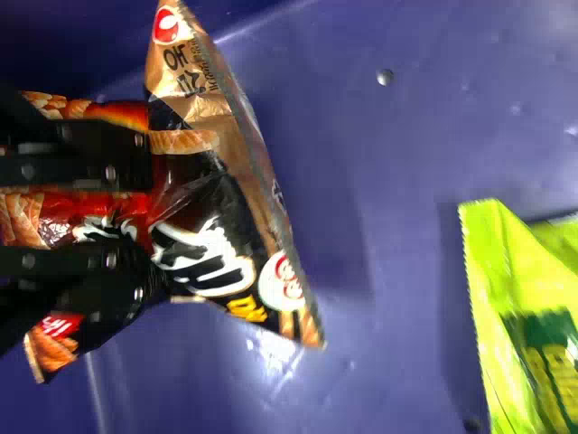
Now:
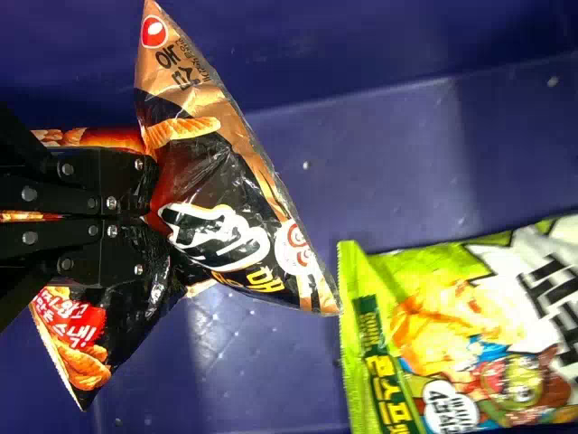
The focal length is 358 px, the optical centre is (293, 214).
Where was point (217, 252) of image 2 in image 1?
moved
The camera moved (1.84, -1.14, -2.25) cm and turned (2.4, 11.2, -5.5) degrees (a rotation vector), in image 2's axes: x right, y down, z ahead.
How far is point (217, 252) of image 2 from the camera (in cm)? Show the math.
Same point in image 1: it moved, so can't triangulate
Estimated depth ≈ 12.8 cm
